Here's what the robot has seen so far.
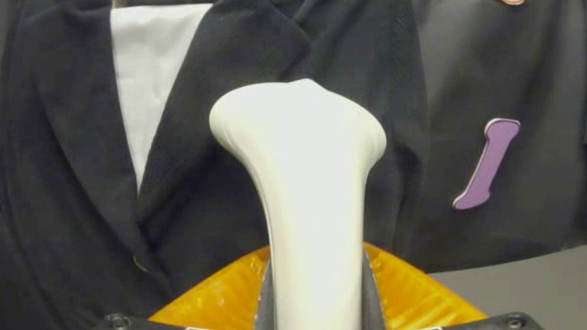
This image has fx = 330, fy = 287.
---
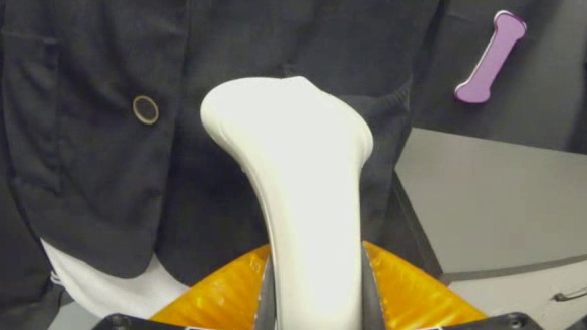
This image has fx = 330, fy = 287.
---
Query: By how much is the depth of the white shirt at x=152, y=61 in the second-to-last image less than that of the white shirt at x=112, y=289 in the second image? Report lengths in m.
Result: 0.11 metres
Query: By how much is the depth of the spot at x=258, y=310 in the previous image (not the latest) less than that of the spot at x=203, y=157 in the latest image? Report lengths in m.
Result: 0.14 metres
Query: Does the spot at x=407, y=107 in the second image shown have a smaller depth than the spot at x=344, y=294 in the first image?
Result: no
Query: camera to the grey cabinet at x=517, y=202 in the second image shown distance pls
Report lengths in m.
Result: about 0.31 metres
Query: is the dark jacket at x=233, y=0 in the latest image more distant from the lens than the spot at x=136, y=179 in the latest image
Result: no
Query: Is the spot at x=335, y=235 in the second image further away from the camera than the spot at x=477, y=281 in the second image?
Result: no
